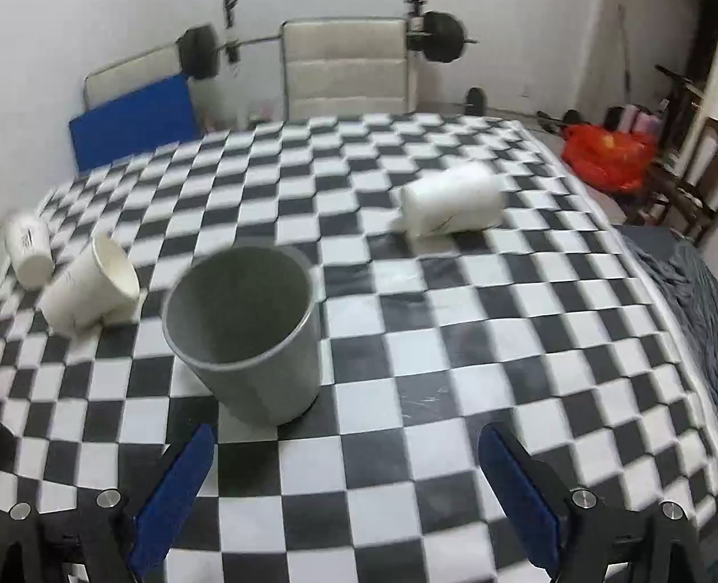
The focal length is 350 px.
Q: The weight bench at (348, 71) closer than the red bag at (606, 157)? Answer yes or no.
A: Yes.
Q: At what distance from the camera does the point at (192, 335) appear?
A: Around 7.6 inches.
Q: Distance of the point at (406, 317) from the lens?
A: Around 11.7 inches.
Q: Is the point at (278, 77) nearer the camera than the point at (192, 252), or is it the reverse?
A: The point at (192, 252).
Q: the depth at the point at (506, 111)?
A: Around 92.9 inches.
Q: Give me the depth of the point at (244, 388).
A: Around 7.0 inches.
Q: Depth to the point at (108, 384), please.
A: Around 9.6 inches.
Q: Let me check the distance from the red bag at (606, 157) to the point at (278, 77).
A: Around 81.0 inches.
